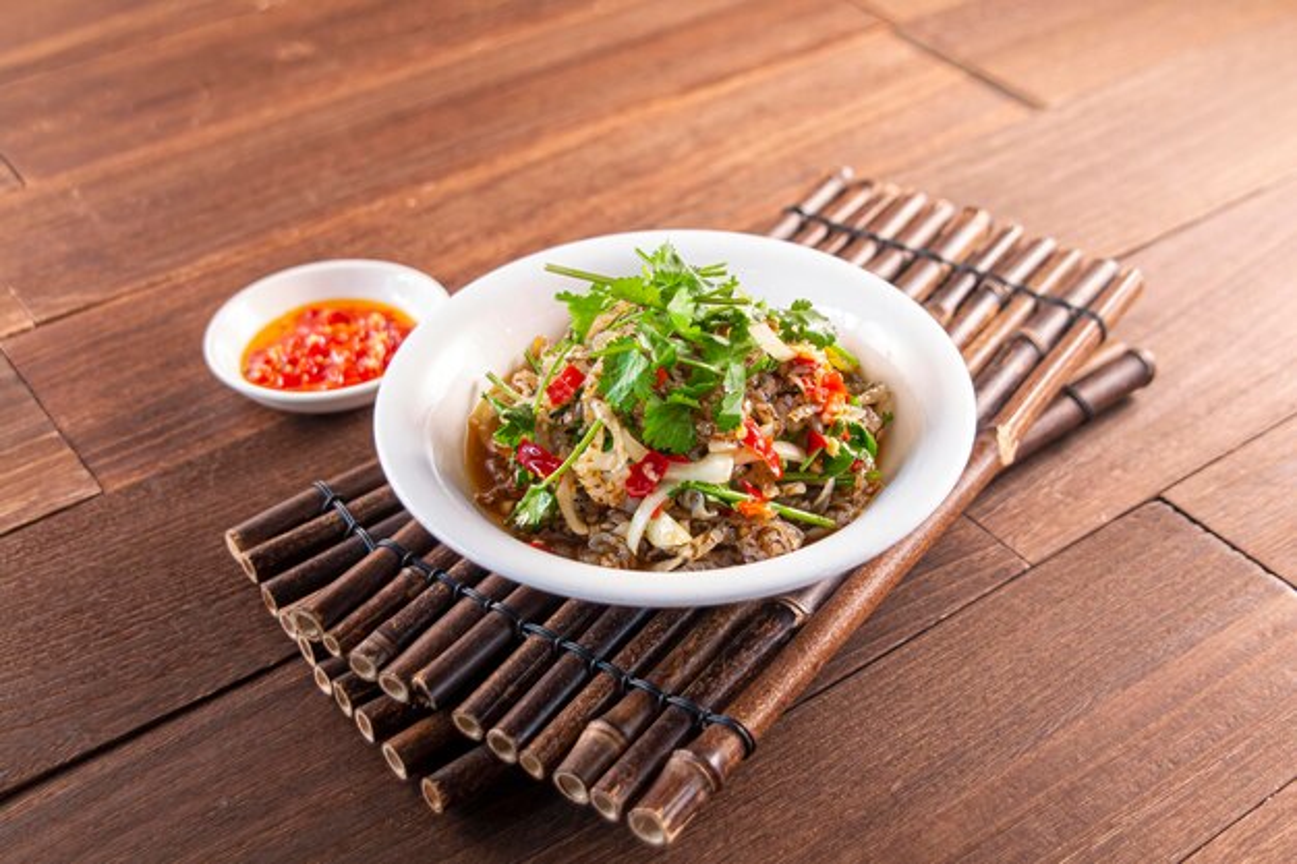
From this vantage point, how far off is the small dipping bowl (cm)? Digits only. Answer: 90.7
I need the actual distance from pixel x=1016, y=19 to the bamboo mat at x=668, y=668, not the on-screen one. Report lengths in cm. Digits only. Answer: 58.2
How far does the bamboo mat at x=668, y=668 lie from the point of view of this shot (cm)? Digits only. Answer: 71.5
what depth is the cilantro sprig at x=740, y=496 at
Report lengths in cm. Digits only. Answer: 70.7
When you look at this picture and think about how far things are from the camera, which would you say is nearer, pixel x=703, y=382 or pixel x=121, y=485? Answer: pixel x=703, y=382
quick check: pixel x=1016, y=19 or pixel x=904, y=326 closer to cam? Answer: pixel x=904, y=326
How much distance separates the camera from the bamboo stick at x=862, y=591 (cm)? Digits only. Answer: 74.0
